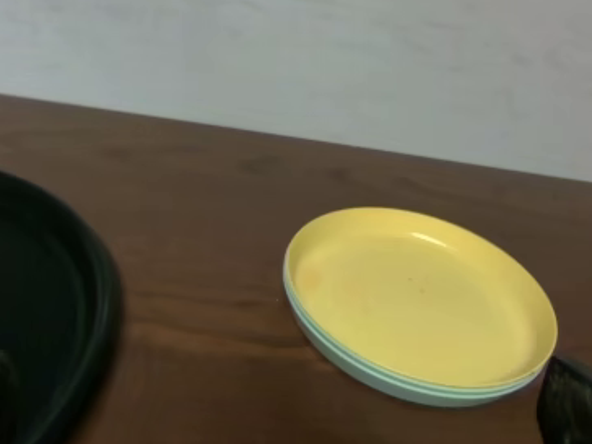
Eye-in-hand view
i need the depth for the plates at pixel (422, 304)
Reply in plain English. Close to 38.2 centimetres.
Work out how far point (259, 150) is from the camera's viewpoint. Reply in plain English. Maybe 56.1 centimetres.
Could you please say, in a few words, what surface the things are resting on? A brown, wood-look surface
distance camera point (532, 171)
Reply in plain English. It's roughly 64.1 centimetres from the lens.
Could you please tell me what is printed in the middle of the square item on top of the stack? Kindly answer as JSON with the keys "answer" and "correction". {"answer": null, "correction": "The item on top of the stack is round rather than square, and its middle looks plain."}
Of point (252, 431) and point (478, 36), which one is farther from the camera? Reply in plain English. Point (478, 36), by depth.
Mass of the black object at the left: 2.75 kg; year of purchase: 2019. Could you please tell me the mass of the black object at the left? The mass of the black object at the left is 2.75 kg.
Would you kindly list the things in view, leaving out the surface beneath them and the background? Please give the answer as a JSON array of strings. ["yellow plate", "pale green plate or plates under the yellow one", "black curved-rimmed object at the left", "dark object at the right edge"]
